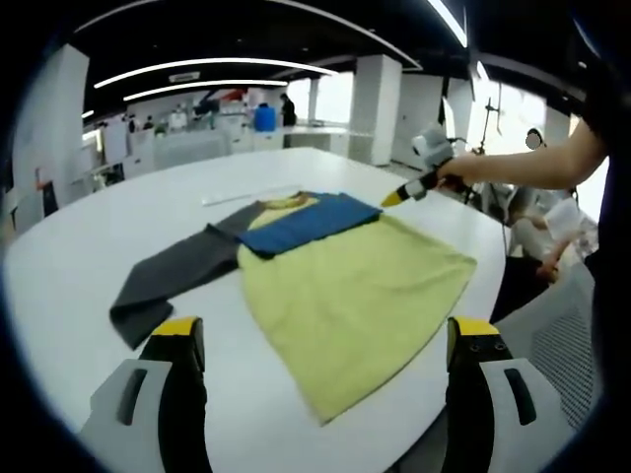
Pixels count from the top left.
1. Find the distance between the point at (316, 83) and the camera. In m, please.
Approximately 5.19 m.
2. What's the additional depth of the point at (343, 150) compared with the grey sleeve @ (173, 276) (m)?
The point at (343, 150) is 2.93 m farther back.
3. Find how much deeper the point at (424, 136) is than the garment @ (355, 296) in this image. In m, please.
Estimated 0.07 m.
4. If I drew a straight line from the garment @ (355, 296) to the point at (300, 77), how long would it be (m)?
Around 7.23 m.
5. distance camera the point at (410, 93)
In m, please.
That's 4.05 m.
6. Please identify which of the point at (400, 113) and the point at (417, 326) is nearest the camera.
Pretty sure it's the point at (417, 326).
